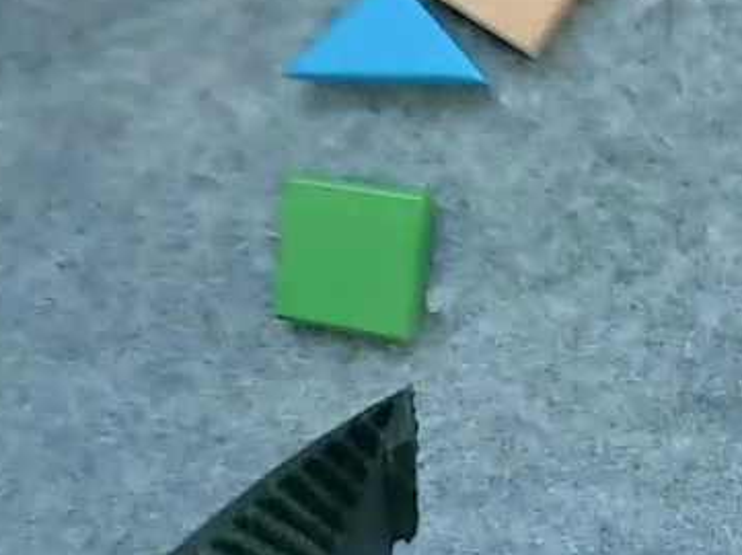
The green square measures 3.5 cm across.
